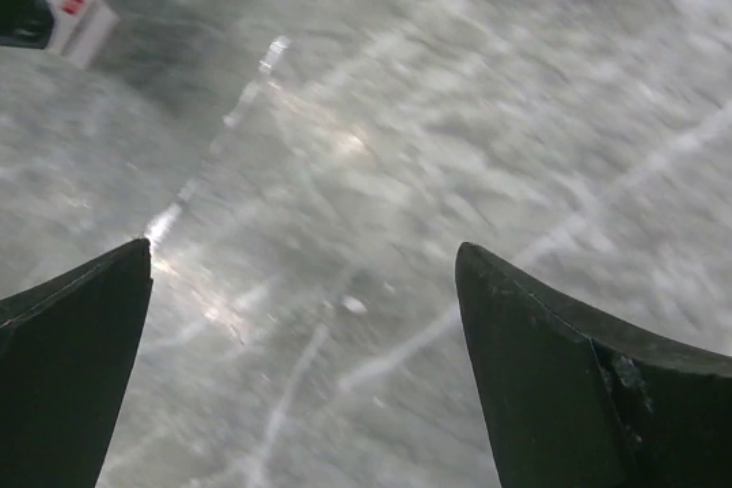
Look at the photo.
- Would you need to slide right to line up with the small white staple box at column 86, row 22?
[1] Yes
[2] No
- 2
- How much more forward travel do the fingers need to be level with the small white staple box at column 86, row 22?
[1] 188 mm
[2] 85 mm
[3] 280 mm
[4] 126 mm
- 4
